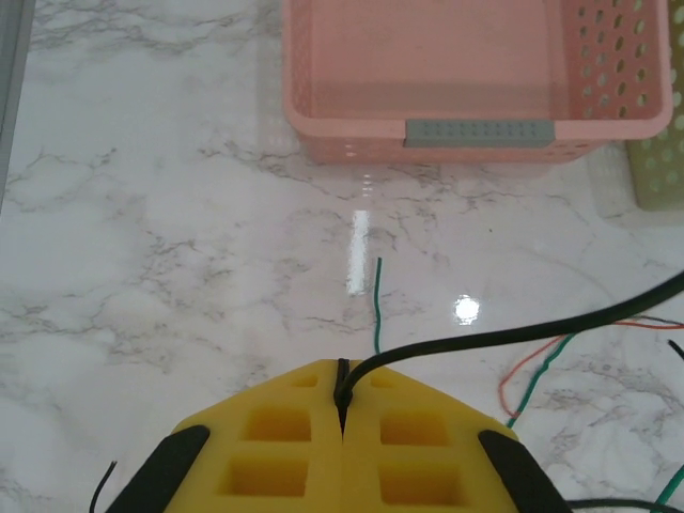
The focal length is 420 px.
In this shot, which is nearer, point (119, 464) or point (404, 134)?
point (404, 134)

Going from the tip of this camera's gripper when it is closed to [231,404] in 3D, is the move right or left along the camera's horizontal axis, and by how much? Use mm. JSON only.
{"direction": "left", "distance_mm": 20}

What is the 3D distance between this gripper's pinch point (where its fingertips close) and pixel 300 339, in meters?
0.197

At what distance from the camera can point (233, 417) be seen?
0.068m

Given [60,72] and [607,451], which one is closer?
[607,451]

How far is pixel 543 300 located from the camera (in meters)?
0.290

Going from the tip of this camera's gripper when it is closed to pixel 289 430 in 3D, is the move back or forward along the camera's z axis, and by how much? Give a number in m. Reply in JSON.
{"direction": "back", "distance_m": 0.021}

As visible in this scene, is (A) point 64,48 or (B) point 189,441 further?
(A) point 64,48

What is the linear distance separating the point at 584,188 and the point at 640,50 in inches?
3.62

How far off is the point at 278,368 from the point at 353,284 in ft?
0.252

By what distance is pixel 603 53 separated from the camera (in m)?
0.272

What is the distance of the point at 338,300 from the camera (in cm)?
29.1

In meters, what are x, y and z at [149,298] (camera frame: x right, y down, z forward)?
(-0.134, 0.030, 0.292)

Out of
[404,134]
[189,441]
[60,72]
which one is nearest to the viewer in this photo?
[189,441]

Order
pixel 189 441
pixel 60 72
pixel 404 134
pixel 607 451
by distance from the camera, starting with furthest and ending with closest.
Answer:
pixel 60 72, pixel 607 451, pixel 404 134, pixel 189 441

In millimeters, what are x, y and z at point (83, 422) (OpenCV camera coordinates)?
(-175, 114, 282)

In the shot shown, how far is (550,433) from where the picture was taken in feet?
0.915

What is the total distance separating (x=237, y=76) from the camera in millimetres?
312

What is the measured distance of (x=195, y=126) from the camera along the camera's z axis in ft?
1.008

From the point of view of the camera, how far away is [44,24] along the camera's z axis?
1.045ft

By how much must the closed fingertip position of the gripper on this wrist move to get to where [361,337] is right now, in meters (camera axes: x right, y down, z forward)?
(0.014, 0.026, 0.192)

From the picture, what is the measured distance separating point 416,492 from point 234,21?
0.347 metres

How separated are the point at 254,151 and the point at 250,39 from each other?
9.0cm

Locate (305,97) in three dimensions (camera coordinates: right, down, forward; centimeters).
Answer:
(-2.3, -10.3, 27.2)

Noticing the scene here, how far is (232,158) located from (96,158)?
0.331ft

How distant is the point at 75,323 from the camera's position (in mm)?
290

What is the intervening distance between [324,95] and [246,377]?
209 millimetres
